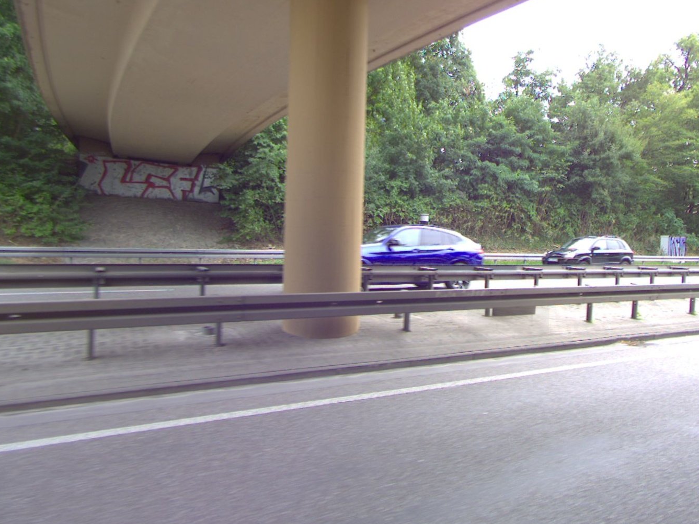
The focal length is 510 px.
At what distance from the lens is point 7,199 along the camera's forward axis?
66.1 ft

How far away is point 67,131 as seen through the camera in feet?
82.3

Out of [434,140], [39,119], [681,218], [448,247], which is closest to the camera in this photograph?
[448,247]

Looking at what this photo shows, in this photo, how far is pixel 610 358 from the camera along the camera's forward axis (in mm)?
6655

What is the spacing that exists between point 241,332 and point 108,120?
49.2 feet

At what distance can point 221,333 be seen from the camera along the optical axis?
6889 mm

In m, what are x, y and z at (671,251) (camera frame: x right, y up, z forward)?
(23.39, 0.74, 35.30)

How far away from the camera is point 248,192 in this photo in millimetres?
23313

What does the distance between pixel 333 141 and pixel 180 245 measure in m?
17.4

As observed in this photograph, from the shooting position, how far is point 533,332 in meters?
8.04

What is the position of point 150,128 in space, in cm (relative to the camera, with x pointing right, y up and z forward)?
(-730, 478, 1979)

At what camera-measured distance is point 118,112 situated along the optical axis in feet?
57.3

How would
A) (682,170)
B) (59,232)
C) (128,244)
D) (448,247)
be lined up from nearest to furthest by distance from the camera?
(448,247) → (128,244) → (59,232) → (682,170)

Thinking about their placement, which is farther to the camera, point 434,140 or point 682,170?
point 682,170

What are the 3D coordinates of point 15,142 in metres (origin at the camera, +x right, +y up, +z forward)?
(-12.62, 4.39, 20.82)

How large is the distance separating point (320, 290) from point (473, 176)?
24.9 m

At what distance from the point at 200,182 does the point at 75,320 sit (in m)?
23.0

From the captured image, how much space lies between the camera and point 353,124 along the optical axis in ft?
23.1

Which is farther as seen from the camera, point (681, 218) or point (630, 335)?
point (681, 218)

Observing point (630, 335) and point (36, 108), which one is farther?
point (36, 108)

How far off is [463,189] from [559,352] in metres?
23.8

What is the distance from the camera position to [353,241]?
718 centimetres

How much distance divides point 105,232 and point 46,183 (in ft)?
8.92
